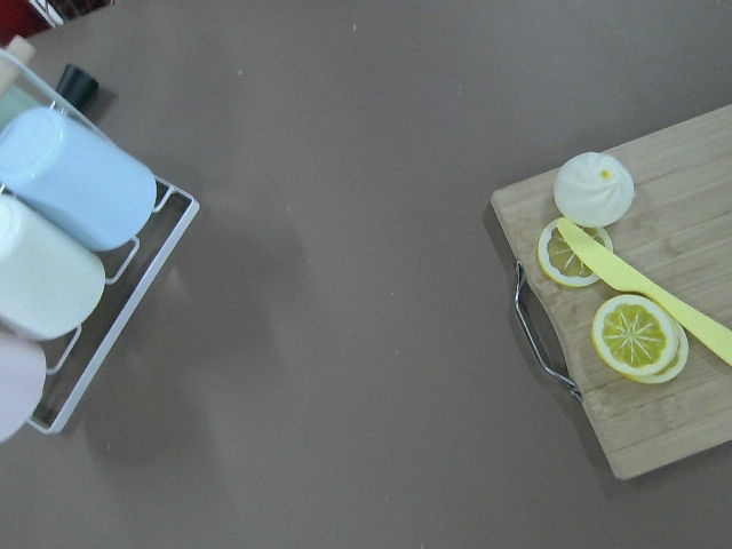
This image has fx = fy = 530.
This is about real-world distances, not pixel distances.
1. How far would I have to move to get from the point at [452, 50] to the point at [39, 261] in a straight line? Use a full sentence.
Between the point at [452, 50] and the point at [39, 261], the distance is 15.4 in.
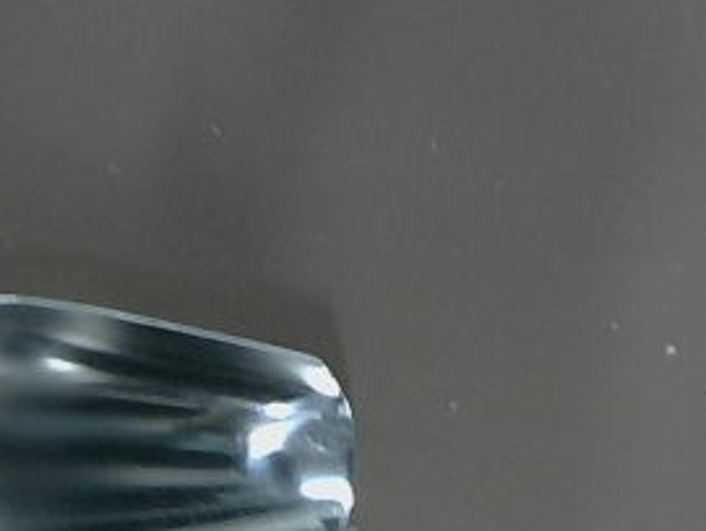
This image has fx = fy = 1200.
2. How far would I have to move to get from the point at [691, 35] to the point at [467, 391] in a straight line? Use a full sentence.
Between the point at [691, 35] and the point at [467, 391], the distance is 5.4 in.
